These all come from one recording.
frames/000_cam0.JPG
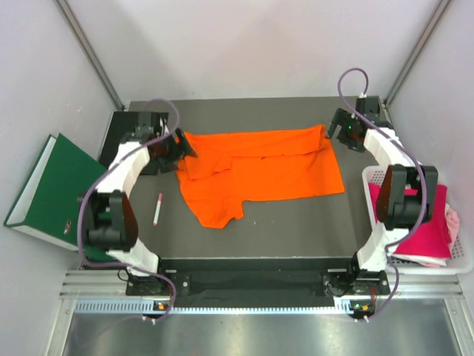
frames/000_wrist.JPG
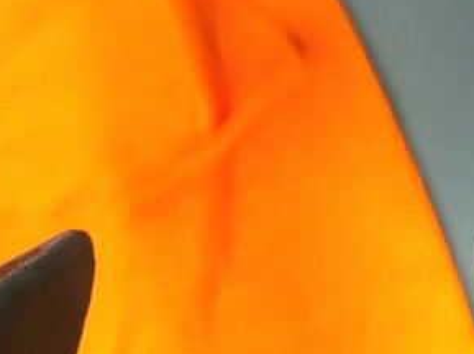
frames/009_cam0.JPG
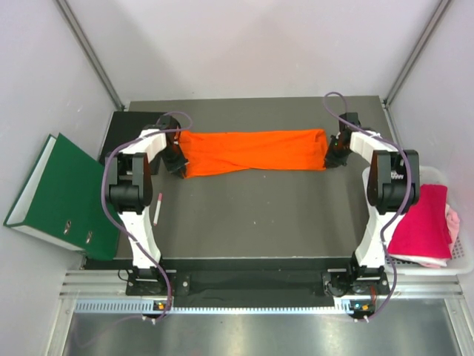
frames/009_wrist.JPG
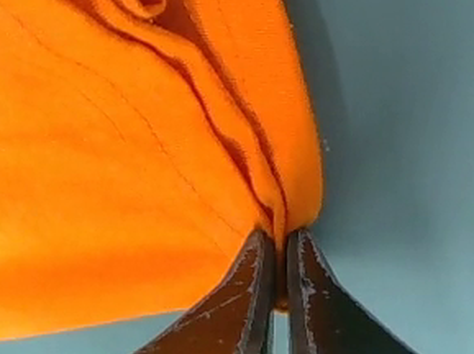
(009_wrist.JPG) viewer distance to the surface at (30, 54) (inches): 5.3
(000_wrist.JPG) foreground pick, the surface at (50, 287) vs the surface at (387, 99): surface at (50, 287)
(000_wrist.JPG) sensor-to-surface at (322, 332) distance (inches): 10.2
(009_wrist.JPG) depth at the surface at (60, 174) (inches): 6.0
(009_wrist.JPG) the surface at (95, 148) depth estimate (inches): 5.8
